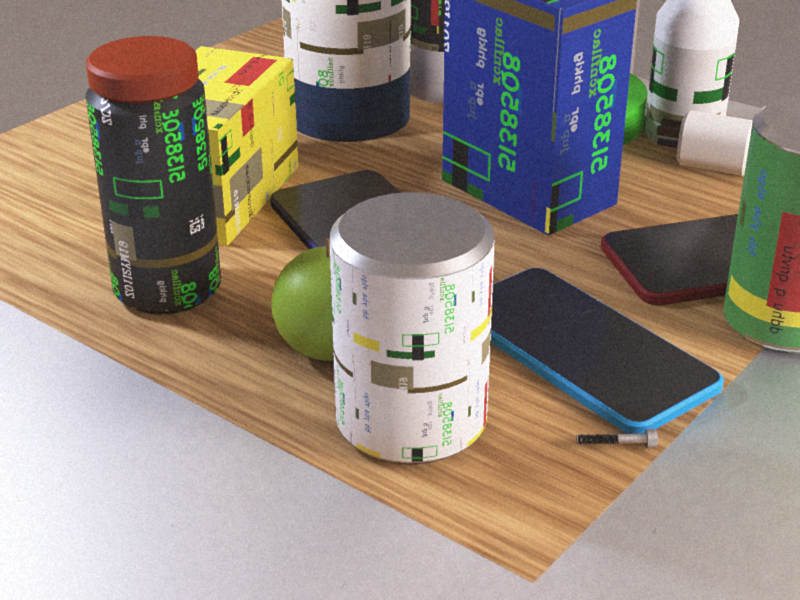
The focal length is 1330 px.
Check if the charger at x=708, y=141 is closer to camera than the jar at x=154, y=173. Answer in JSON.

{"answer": false}

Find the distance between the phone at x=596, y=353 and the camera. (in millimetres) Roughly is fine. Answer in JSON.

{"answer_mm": 689}

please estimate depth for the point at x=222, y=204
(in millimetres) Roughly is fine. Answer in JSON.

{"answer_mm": 783}

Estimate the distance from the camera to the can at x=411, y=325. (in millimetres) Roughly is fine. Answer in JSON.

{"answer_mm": 579}

